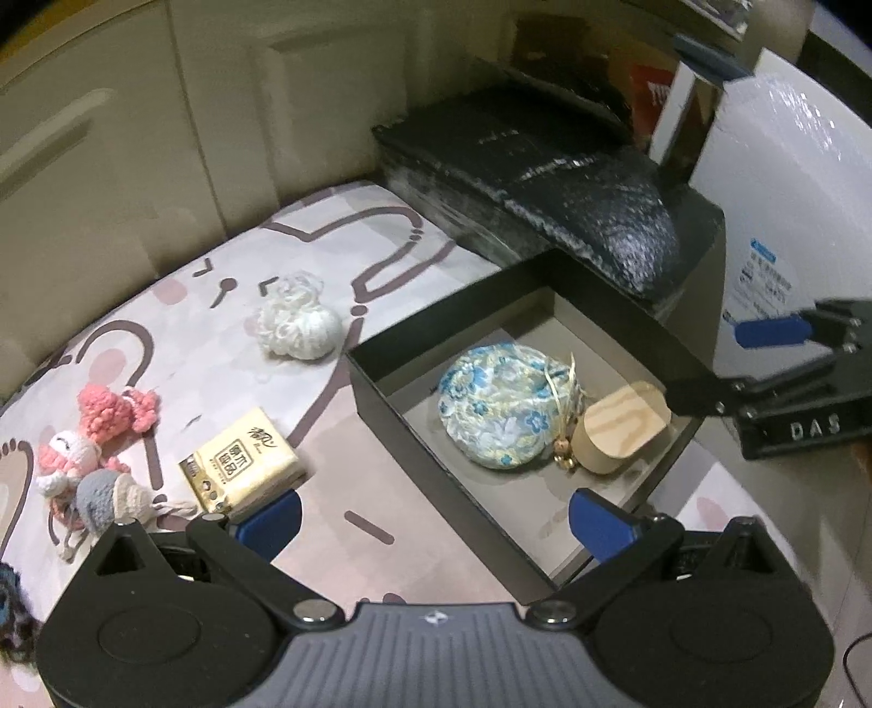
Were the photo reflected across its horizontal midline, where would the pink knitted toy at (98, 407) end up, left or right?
left
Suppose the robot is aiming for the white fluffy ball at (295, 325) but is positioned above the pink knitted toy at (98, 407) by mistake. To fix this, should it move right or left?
right
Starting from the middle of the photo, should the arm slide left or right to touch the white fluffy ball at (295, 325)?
left
